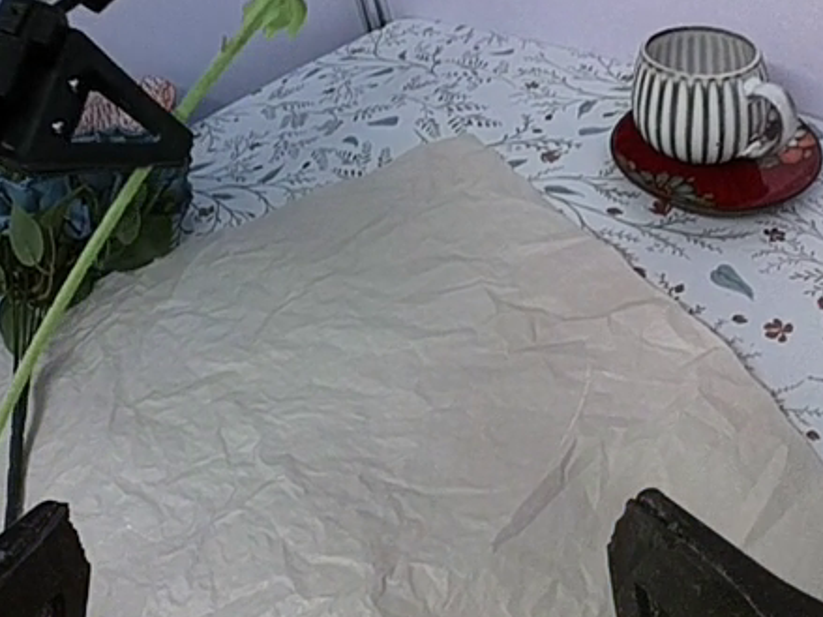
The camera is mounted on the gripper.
Which way should the gripper move sideways to get away from the red saucer at [735, 188], left or right? left
To line up with the gripper, should the cream mug travel right or left across the picture? left
gripper goes 20 cm forward, fingertips short of the red saucer at [735, 188]? yes
